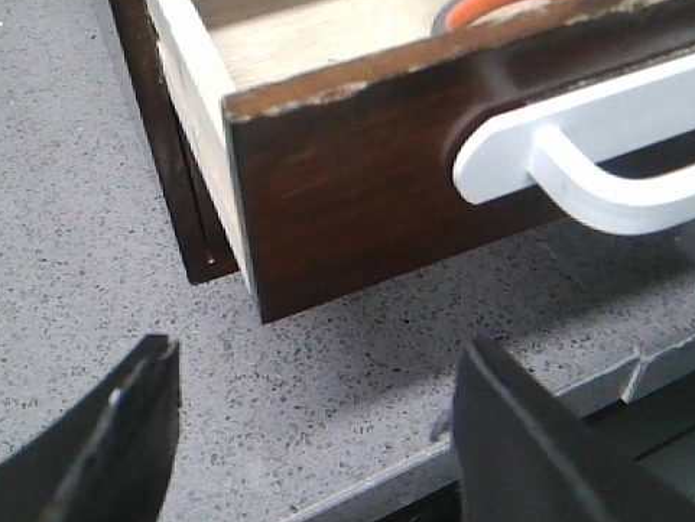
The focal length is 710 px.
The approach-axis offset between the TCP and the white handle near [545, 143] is 0.082 m.
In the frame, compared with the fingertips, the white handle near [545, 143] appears higher.
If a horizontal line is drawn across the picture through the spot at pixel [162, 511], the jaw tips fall above it.
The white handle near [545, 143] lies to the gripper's right.
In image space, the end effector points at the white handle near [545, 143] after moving up.
